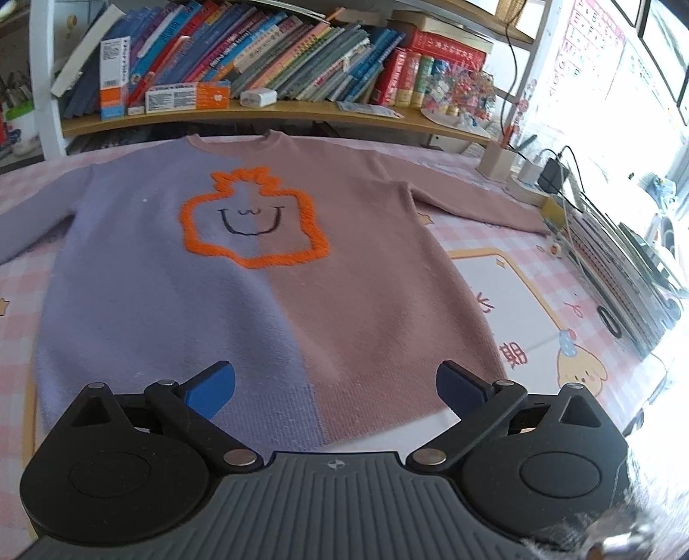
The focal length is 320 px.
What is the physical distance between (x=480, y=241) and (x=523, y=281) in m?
0.08

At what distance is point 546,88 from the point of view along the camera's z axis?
2.744ft

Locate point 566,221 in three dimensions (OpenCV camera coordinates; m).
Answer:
(0.366, -0.104, 0.403)

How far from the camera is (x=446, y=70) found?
0.53m

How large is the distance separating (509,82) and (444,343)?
71.1 centimetres

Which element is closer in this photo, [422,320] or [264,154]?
[422,320]

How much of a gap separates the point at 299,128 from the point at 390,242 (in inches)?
21.75

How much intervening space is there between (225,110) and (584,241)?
0.62 metres

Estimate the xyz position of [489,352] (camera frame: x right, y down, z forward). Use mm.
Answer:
(129, 53, 240)

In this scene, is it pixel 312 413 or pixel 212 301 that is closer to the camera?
pixel 312 413

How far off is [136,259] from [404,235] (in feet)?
0.88

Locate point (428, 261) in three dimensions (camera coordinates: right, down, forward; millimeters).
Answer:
(95, -27, 313)

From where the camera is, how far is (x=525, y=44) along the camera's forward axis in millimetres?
463

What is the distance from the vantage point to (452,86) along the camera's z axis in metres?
0.55

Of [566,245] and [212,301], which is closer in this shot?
[212,301]

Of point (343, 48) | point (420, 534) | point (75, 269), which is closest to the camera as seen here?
point (420, 534)

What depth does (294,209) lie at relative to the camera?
0.33 meters

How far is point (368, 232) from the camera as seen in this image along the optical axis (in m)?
0.33

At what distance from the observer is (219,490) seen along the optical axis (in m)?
0.05

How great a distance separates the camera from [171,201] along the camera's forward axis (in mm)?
305

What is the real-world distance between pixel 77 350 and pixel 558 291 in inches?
20.09

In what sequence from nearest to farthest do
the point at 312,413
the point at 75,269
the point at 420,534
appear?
the point at 420,534 → the point at 312,413 → the point at 75,269

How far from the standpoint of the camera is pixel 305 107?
52.1 cm
